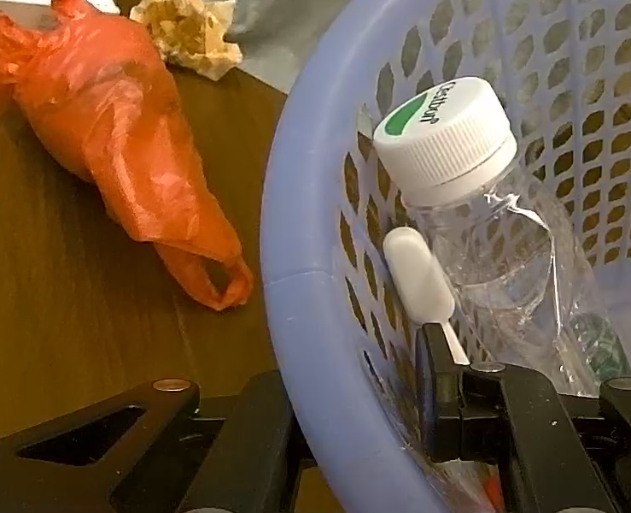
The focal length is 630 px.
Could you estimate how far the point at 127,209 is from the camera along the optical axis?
22.5 cm

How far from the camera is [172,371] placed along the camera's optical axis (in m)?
0.239

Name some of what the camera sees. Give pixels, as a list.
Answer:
- clear bottle [481, 211]

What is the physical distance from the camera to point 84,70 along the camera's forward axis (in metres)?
0.245

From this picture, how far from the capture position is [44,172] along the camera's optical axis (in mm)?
273

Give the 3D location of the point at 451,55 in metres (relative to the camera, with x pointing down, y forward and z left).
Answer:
(-0.054, 0.164, -0.036)

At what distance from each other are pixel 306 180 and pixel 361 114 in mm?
27

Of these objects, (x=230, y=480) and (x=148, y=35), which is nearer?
(x=230, y=480)

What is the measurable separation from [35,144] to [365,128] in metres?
0.207

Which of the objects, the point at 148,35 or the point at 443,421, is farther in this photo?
the point at 148,35

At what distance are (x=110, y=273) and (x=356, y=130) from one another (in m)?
0.161

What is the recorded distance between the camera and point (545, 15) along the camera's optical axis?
0.574 ft

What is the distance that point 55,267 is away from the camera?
0.798ft

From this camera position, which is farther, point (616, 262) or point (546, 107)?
point (616, 262)

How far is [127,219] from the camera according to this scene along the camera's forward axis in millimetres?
226

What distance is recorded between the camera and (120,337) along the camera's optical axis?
0.238 m

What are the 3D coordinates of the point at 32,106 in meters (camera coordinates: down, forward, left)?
(-0.062, 0.258, 0.126)

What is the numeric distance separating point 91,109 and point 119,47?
3.3 cm
